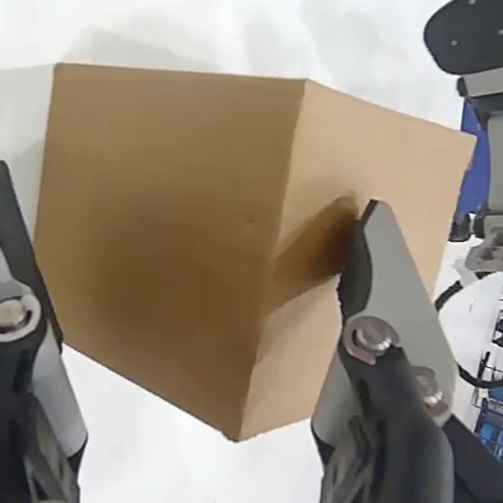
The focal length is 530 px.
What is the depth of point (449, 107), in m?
0.52
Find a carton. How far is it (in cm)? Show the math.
Location: (171, 255)
Edge pixels: (179, 407), (273, 79)
Apparent size = √((273 - 179)² + (407 - 79)²) = 341 px
True size ≈ 8.1 cm
Distance from the camera = focal length · true size / apparent size = 530 · 8.1 / 341 = 12.6 cm
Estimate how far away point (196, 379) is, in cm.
12.5
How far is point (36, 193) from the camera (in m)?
0.16
